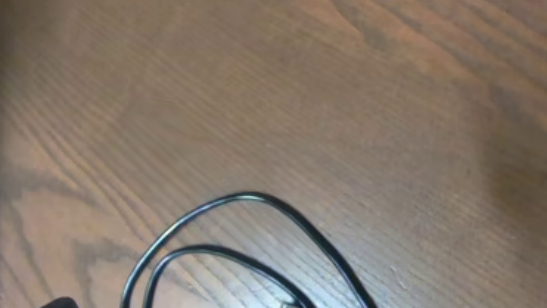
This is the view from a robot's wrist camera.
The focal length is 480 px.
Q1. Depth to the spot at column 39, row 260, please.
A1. 0.346 m

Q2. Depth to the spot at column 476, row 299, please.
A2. 0.232 m

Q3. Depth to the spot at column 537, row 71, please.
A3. 0.242 m

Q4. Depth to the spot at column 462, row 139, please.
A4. 0.251 m

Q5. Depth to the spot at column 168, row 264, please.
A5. 0.306 m

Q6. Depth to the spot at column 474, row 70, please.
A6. 0.255 m

